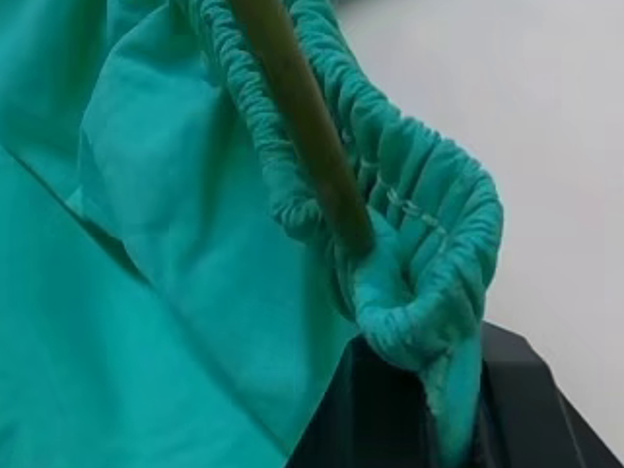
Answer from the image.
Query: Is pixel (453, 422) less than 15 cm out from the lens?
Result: Yes
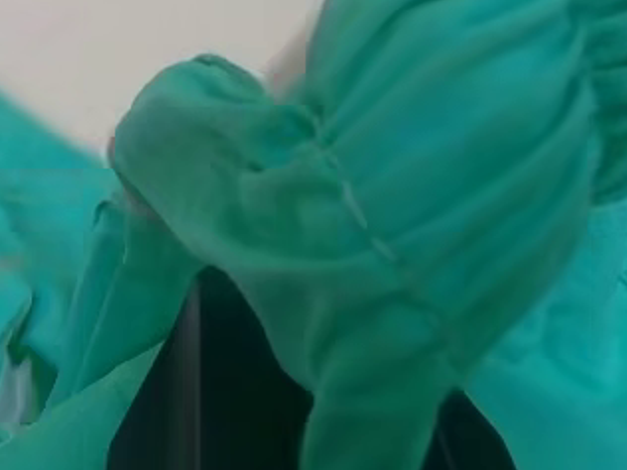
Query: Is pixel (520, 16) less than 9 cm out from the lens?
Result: Yes
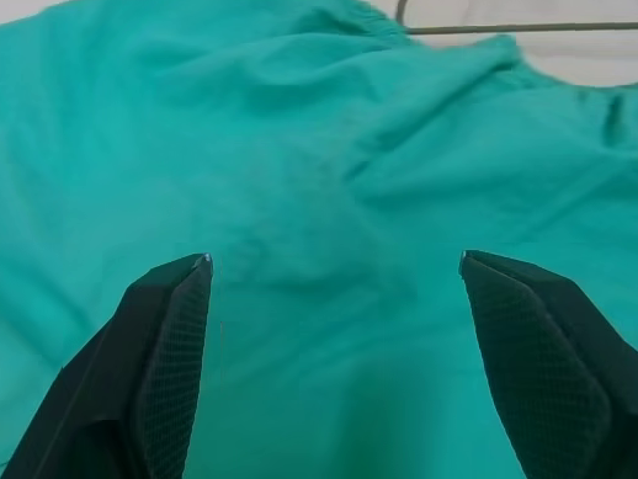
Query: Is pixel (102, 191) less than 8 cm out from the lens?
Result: No
